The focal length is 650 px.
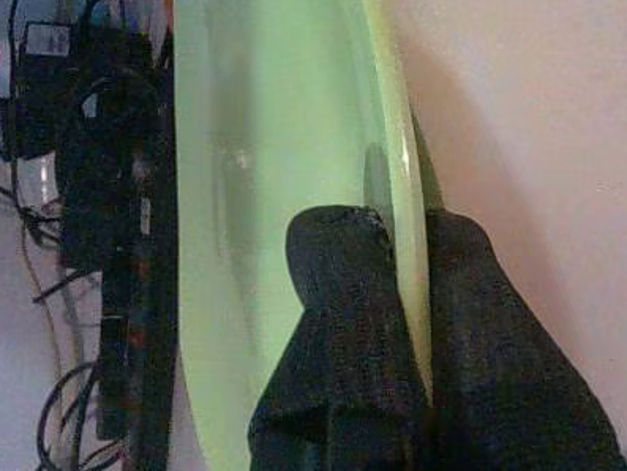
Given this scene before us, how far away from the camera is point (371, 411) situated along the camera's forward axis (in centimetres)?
6.1

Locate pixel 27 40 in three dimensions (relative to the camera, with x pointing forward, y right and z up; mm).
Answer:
(541, -242, 166)

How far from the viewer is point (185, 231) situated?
271 millimetres

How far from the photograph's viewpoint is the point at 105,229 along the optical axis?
40.5cm

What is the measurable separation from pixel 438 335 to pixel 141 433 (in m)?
0.44

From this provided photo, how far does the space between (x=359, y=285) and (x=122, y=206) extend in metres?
0.37

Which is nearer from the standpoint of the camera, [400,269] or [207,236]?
[400,269]

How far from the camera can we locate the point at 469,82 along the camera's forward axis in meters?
0.12

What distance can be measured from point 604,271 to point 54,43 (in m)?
0.55

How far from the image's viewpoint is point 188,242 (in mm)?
270

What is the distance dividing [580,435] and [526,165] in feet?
0.19

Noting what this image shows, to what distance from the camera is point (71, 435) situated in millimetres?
576

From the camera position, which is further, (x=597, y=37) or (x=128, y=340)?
(x=128, y=340)

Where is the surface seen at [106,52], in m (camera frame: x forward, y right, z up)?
(0.546, -0.177, 0.157)

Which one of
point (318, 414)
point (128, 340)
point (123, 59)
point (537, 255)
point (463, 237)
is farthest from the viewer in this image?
point (123, 59)

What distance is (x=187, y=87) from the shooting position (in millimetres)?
241

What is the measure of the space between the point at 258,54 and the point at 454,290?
12.7 cm

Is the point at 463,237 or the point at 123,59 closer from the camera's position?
the point at 463,237

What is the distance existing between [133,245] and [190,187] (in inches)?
7.28

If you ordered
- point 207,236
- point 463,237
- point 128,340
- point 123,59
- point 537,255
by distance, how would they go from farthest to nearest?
point 123,59 > point 128,340 > point 207,236 > point 537,255 > point 463,237

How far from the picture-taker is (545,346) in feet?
0.23

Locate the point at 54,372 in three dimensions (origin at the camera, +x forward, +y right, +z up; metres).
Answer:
(0.617, -0.244, -0.129)

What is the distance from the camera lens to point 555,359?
0.07 metres
